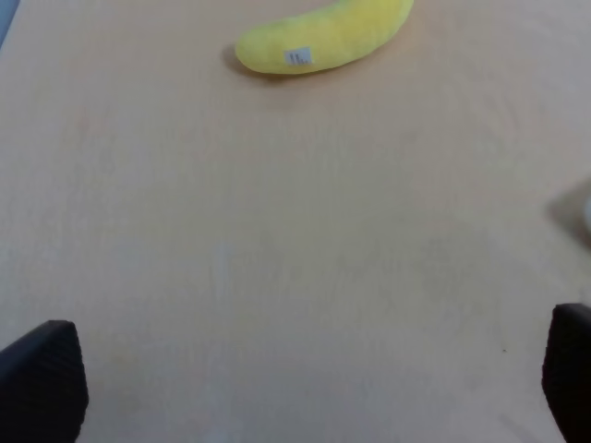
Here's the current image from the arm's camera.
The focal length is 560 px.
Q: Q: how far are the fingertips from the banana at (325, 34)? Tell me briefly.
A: 37.4 cm in a straight line.
